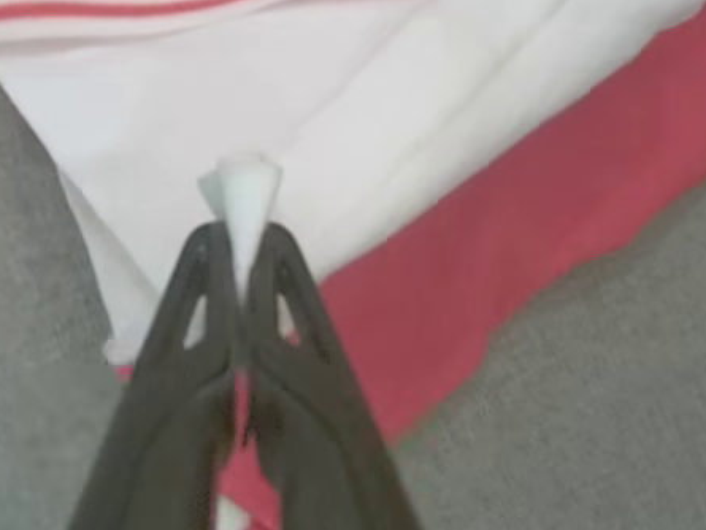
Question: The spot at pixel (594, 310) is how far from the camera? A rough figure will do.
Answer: 22 centimetres

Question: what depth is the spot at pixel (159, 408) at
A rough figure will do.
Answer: 8 centimetres

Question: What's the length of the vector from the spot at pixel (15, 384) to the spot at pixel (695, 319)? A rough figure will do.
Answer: 18 centimetres

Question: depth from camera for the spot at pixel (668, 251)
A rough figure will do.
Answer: 23 centimetres

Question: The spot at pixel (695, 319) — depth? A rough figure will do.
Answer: 23 centimetres

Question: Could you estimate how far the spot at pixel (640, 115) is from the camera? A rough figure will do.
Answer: 22 centimetres

